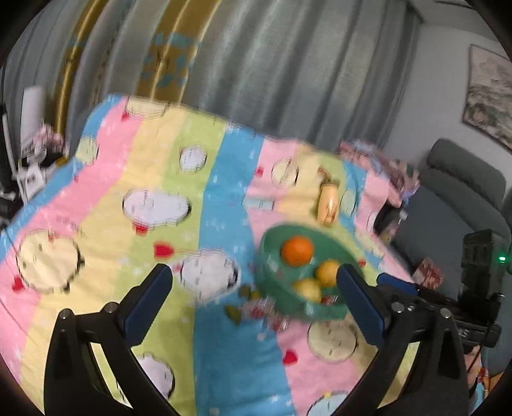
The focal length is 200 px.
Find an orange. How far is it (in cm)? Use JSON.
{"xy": [297, 250], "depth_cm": 36.9}
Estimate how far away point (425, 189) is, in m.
0.725
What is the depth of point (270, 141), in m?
0.597
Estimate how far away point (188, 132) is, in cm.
49.6
